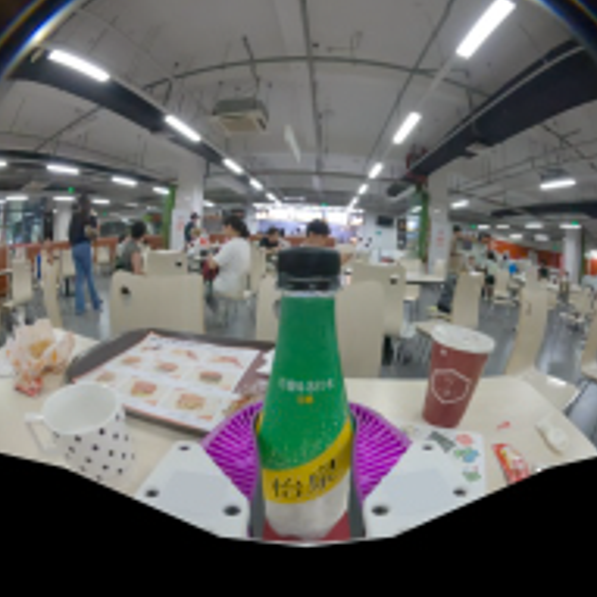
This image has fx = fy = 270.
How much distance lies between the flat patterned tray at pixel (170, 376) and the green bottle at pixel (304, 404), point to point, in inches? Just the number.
14.1
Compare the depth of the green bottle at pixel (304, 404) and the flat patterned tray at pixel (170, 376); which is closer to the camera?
green bottle
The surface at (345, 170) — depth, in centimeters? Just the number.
667.9
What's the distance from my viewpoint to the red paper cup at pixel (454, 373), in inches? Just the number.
10.9
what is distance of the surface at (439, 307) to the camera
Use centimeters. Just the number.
225.3
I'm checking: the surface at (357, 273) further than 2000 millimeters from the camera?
No.
